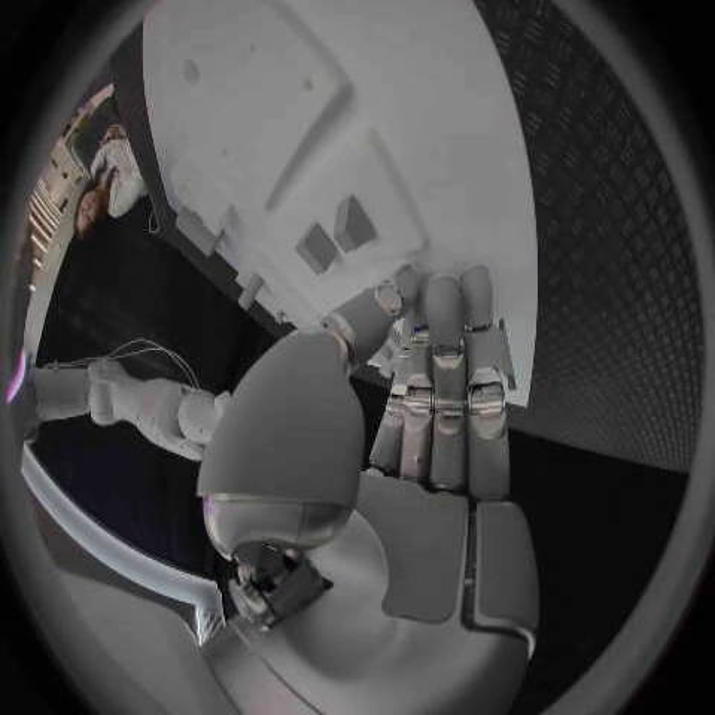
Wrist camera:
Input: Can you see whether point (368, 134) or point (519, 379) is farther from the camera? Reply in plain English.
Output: Between point (368, 134) and point (519, 379), the greater distance from the camera belongs to point (519, 379).
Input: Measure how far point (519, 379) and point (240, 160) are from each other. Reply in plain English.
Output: The segment joining point (519, 379) and point (240, 160) has a length of 23.5 centimetres.
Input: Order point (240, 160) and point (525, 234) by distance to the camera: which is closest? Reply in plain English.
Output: In this photo, of point (240, 160) and point (525, 234), the one closer to the camera is point (525, 234).
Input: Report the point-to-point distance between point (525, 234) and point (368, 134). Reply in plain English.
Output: A straight line from point (525, 234) to point (368, 134) would be 7.3 centimetres long.
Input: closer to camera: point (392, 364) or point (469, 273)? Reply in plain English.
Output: Measured from the camera, the closer of point (392, 364) and point (469, 273) is point (469, 273).
